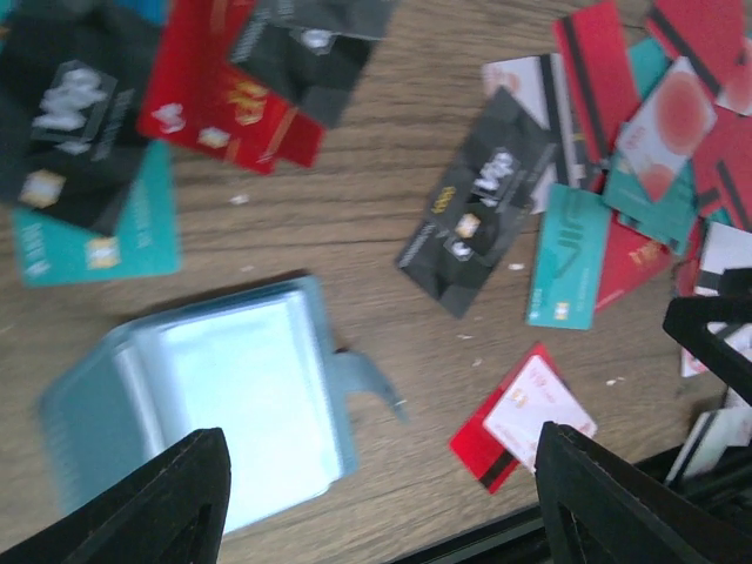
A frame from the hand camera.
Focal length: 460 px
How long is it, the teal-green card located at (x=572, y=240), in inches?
approximately 3.4 inches
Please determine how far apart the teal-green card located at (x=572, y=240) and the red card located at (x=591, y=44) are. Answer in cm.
approximately 11.8 centimeters
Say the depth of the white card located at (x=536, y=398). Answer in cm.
approximately 28.7 centimeters
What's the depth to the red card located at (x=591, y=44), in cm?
approximately 27.4 centimeters
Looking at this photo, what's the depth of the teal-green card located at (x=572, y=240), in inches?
approximately 11.2 inches
